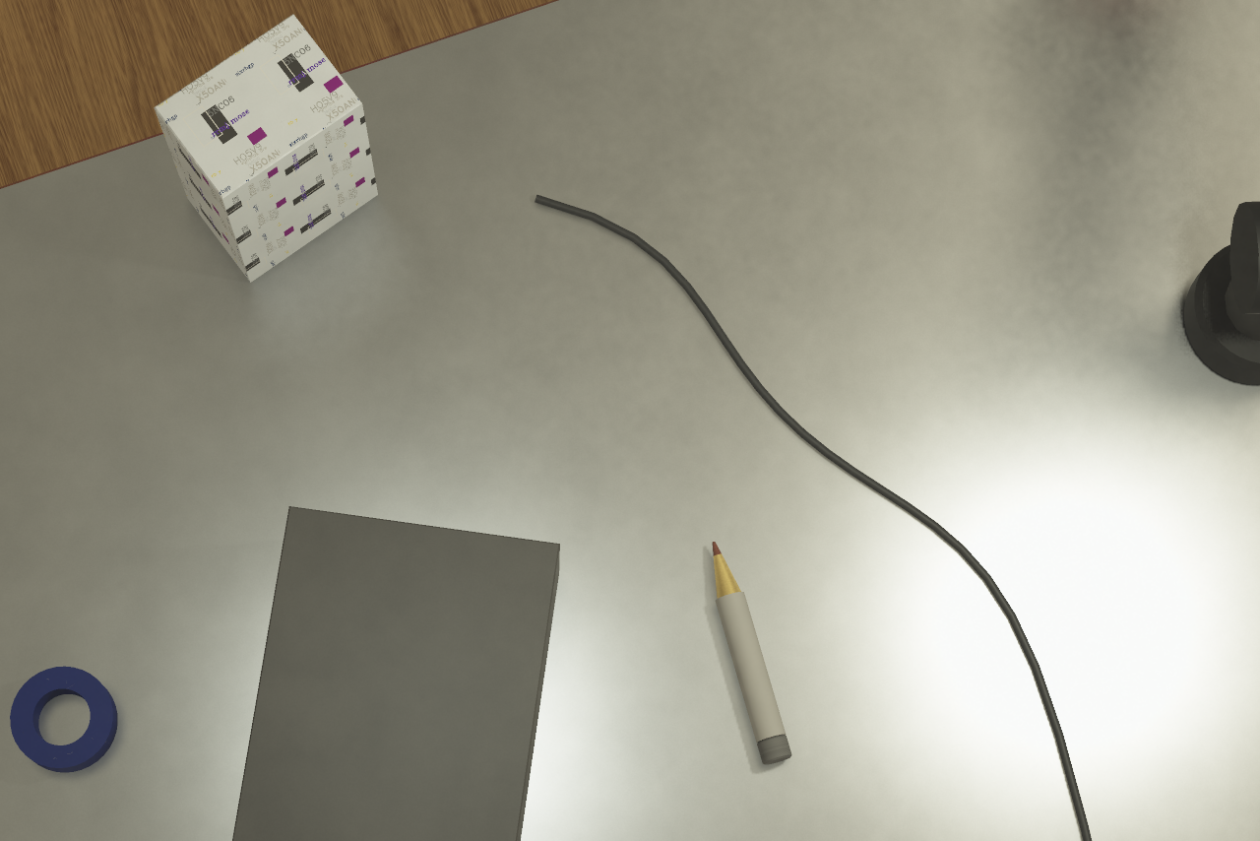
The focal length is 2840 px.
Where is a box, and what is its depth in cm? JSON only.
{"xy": [270, 147], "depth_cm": 153.8}
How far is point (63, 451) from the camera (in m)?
1.649
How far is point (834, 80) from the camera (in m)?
1.721
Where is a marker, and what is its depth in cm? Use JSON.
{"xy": [749, 665], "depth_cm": 161.1}
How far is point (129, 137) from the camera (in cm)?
256.3
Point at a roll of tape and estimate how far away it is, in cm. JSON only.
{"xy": [42, 694], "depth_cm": 159.4}
